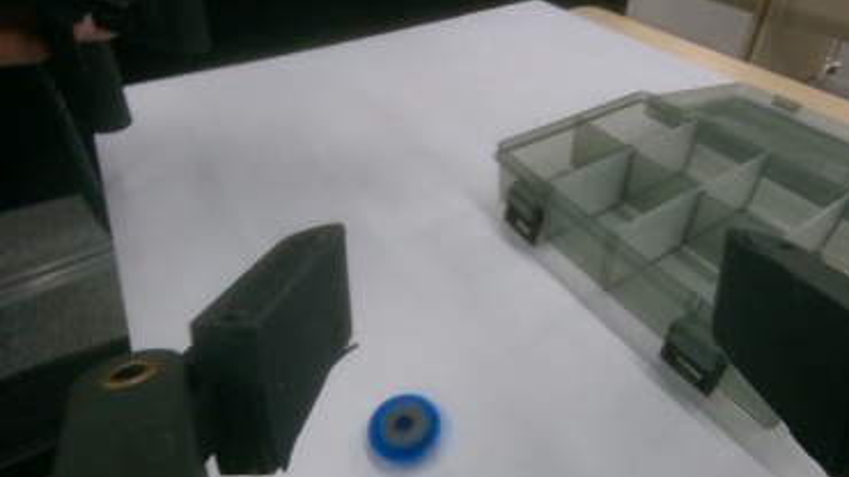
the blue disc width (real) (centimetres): 2.8
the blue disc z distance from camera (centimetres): 20.1
